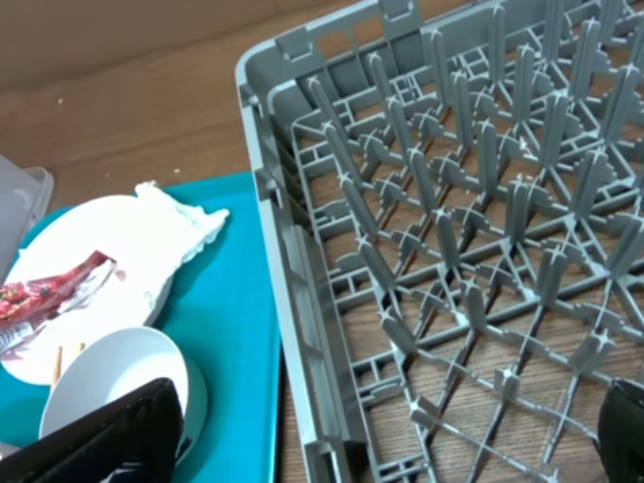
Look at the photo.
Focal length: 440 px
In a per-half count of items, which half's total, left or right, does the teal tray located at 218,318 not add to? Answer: right
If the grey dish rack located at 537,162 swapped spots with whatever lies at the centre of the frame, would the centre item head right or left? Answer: right
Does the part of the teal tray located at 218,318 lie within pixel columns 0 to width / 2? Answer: yes
